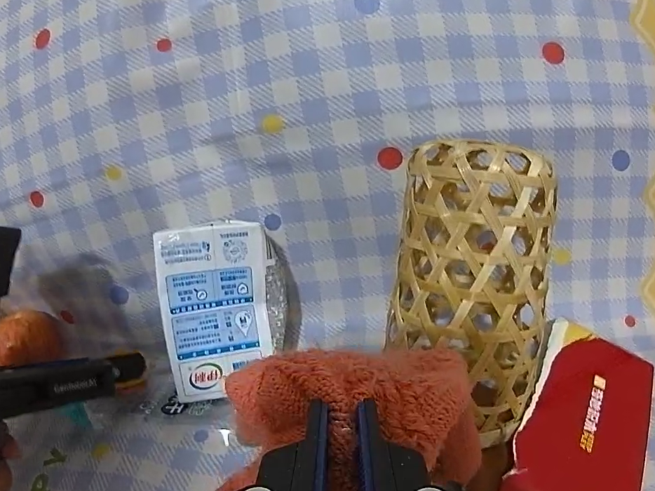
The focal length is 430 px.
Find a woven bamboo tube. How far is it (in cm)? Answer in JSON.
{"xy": [481, 203], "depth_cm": 16.8}
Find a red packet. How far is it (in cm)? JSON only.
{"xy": [582, 431], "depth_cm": 19.7}
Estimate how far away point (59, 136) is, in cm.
22.9
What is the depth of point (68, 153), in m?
0.23
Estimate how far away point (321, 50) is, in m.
0.22
